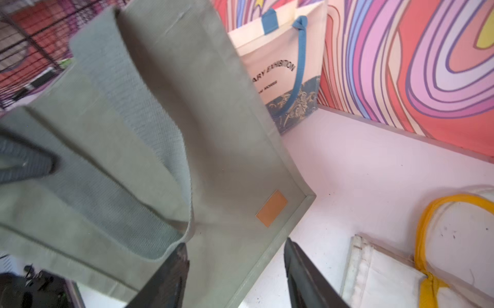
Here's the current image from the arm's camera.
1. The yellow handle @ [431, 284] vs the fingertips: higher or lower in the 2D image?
Lower.
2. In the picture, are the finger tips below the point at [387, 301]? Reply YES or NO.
NO.
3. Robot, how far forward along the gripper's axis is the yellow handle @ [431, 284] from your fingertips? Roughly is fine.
8cm.
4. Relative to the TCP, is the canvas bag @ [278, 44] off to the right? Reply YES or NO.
YES.
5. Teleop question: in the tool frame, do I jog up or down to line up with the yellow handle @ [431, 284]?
Down.
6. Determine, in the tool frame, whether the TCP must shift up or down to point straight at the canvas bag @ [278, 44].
Up.
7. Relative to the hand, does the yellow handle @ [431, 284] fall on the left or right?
Right.
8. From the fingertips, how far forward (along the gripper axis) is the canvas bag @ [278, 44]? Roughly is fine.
31cm.
